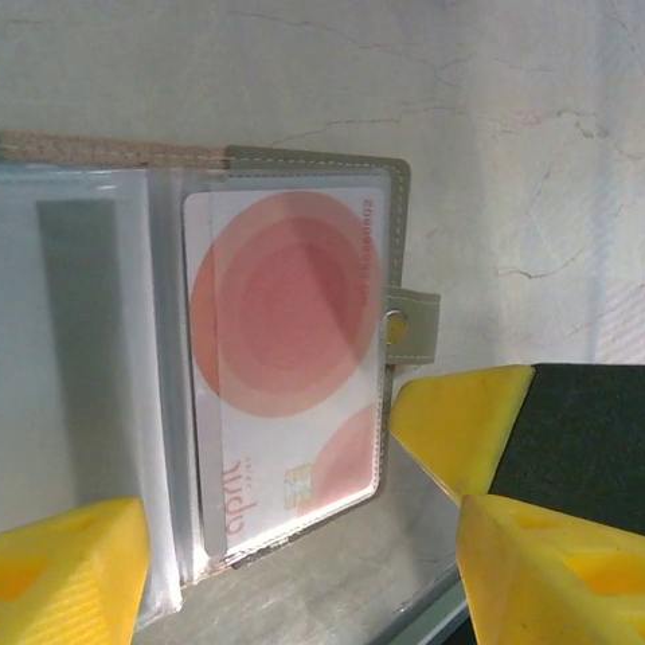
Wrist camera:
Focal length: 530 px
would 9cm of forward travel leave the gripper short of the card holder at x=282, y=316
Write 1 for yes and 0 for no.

0

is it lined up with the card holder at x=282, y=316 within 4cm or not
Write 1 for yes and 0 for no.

1

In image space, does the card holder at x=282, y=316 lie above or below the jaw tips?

above

